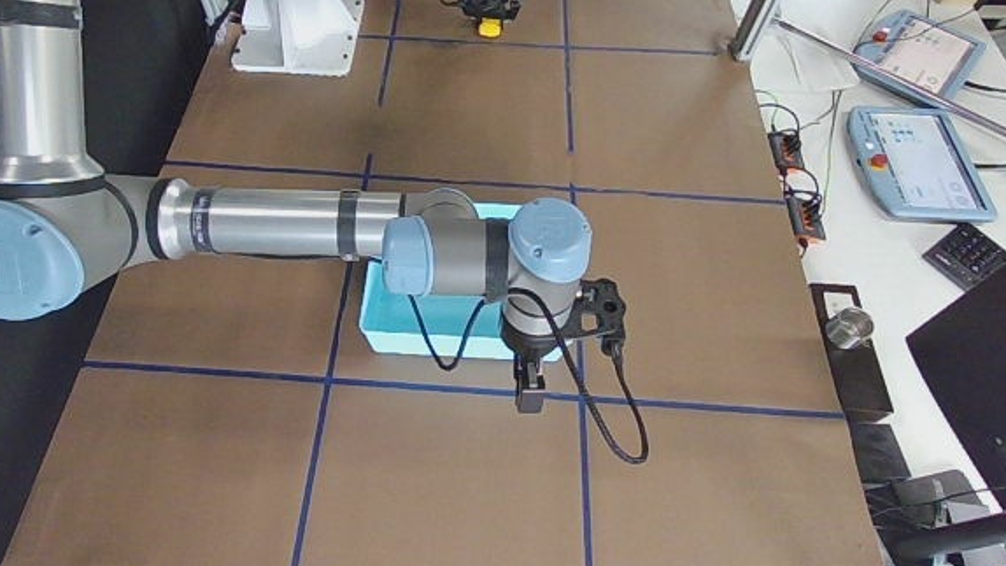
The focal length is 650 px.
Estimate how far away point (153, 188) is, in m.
0.722
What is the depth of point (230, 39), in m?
1.463
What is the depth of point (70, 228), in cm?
58.6
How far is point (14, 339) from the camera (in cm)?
101.4
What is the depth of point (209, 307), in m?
1.095
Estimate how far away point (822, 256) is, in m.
1.270
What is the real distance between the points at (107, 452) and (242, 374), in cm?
21.5
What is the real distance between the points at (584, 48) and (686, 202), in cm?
45.0
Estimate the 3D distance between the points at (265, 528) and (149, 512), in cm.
16.8
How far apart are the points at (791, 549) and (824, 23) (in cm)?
131.3
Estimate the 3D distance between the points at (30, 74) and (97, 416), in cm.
63.9
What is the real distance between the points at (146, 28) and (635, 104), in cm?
103.7
